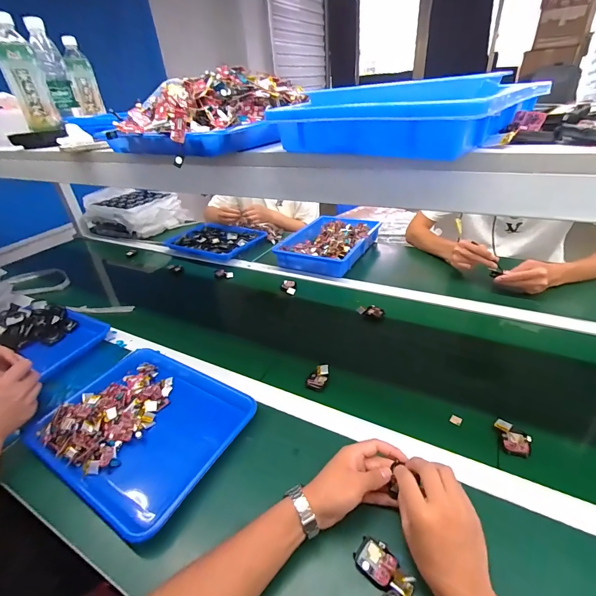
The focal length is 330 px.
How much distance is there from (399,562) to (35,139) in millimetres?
921

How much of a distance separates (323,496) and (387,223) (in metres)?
1.21

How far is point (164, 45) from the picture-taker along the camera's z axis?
2.11 metres

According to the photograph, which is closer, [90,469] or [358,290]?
[90,469]

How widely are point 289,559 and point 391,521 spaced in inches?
5.17

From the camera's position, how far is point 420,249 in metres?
1.07

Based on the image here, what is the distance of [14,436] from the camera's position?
1.904 ft

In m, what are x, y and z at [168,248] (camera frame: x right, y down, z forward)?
(-0.468, -0.178, 1.190)

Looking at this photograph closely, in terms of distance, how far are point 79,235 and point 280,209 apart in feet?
2.73

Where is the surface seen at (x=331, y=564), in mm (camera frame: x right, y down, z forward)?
(38, 308, 381)

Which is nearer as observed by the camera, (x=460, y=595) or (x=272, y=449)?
(x=460, y=595)

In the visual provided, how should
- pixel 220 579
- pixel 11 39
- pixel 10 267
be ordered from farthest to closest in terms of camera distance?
pixel 10 267 > pixel 11 39 > pixel 220 579

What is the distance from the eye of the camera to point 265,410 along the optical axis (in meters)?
0.55

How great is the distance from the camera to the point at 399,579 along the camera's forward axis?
35.8cm

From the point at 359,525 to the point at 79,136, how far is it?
2.500 ft

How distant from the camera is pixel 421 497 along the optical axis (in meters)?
0.35

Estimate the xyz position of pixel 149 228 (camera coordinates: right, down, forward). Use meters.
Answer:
(-0.573, -0.269, 1.275)

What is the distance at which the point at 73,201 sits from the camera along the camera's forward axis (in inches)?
49.80

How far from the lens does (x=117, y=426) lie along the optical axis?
1.790 ft

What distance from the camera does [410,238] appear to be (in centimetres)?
109.4

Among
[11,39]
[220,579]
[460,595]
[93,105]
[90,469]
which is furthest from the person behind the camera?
[93,105]

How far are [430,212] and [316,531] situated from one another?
951 millimetres

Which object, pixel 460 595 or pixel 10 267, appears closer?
pixel 460 595
